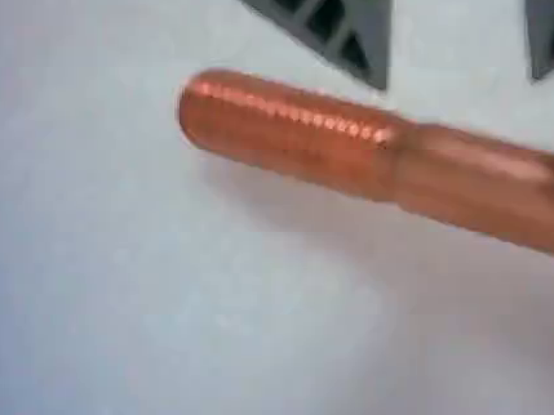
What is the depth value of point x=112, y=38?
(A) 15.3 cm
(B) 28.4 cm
A
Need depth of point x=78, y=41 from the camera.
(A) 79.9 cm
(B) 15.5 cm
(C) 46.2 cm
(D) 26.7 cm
B
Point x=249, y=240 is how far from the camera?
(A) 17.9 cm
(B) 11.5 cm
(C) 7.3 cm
A
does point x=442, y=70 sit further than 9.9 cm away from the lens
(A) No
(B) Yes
B
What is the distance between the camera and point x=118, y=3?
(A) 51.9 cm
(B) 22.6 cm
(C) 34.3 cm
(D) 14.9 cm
D
